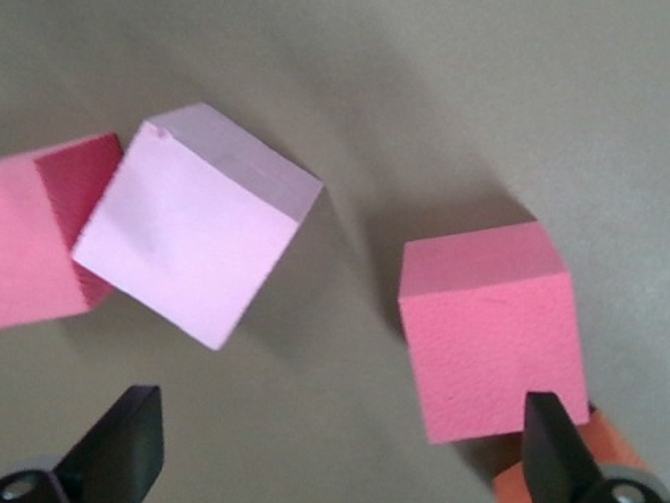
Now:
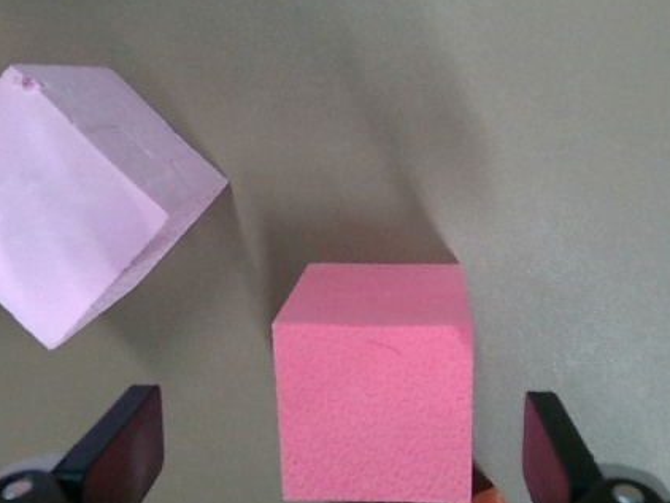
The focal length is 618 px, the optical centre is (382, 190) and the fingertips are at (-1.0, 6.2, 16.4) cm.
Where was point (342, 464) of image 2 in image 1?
[474, 406]
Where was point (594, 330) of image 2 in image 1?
[667, 259]
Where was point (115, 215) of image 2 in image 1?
[251, 230]
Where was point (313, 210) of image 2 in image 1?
[401, 196]
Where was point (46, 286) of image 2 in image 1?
[204, 298]
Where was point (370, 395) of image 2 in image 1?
[490, 344]
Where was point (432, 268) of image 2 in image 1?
[517, 229]
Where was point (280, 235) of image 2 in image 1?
[376, 223]
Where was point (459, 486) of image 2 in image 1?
[578, 408]
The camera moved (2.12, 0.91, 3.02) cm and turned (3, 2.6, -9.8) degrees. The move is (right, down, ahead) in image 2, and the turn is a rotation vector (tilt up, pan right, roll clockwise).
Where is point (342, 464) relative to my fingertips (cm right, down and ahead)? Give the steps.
Same point in image 1: (474, 406)
Lens distortion: small
Without the rotation = (474, 406) rotated by (-3, -2.6, 9.8) degrees = (406, 452)
Shift in x = 406 - 342 = 64 px
Pixels from centre = 406 - 382 = 24 px
Depth = (focal length * move right - pixels from centre * move ahead) / shift = (618 * 2.12 - 24 * 3.02) / 64 = (1310.16 - 72.48) / 64 = 1237.68 / 64 = 19.3 cm
Right of the camera = (x - centre x) * depth / focal length = (342 - 382) * 19.3 / 618 = -1.2 cm
Down from the camera = (y - centre y) * depth / focal length = (464 - 190) * 19.3 / 618 = 8.6 cm
From the fingertips = (right, down, depth) - fingertips = (-1.2, 8.6, 19.3) - (-1.0, 6.2, 16.4) = (-0.2, 2.4, 2.9) cm
Would closing now pinch that exact spot? no
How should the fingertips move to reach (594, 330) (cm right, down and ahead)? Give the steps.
Same point in image 1: (667, 259)
Lens distortion: small
Without the rotation = (667, 259) rotated by (-3, -2.6, 9.8) degrees = (618, 335)
Shift in x = 618 - 594 = 24 px
Pixels from centre = 618 - 382 = 236 px
Depth = (focal length * move right - pixels from centre * move ahead) / shift = (618 * 2.12 - 236 * 3.02) / 24 = (1310.16 - 712.72) / 24 = 597.44 / 24 = 24.9 cm
Right of the camera = (x - centre x) * depth / focal length = (594 - 382) * 24.9 / 618 = 8.5 cm
Down from the camera = (y - centre y) * depth / focal length = (330 - 190) * 24.9 / 618 = 5.6 cm
From the fingertips = (right, down, depth) - fingertips = (8.5, 5.6, 24.9) - (-1.0, 6.2, 16.4) = (9.5, -0.6, 8.5) cm
Would closing now pinch that exact spot? no
